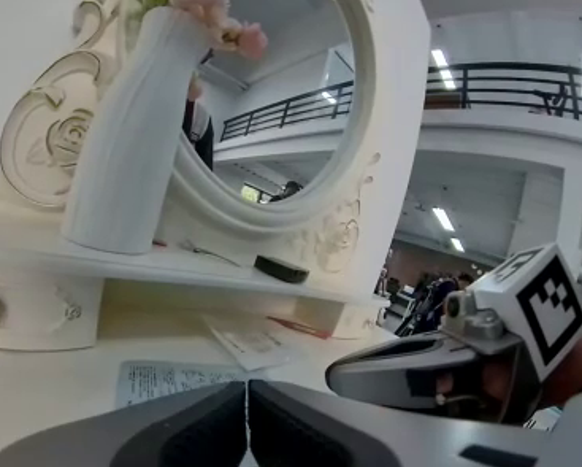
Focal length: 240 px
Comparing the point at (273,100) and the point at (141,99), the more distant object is the point at (273,100).
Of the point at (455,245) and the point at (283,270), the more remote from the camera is the point at (455,245).
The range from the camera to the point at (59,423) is 3 in.
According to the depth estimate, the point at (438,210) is 162 in from the camera.
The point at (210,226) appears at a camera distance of 13 in.
